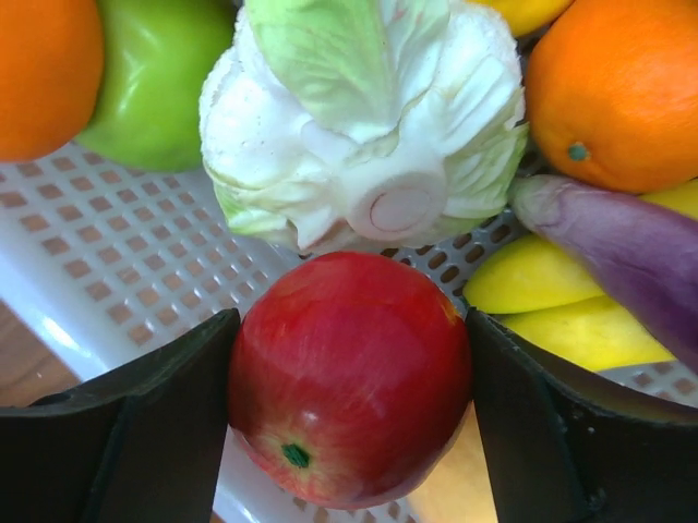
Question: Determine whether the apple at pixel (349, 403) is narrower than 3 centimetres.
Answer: No.

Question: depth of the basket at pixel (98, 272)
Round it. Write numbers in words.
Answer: Fifteen centimetres.

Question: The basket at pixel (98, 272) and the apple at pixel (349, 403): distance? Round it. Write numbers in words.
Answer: Ten centimetres.

